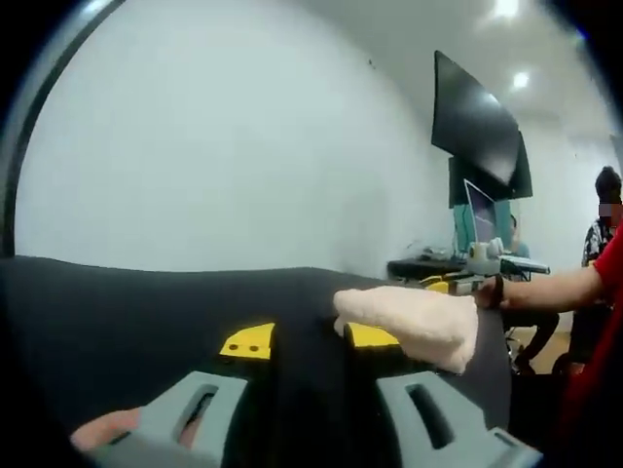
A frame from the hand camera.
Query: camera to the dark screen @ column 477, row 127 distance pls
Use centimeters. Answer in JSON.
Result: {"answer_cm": 47.9}
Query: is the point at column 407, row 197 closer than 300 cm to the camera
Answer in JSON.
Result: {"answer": true}
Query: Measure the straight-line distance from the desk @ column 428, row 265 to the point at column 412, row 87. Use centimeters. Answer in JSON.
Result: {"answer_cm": 169.6}
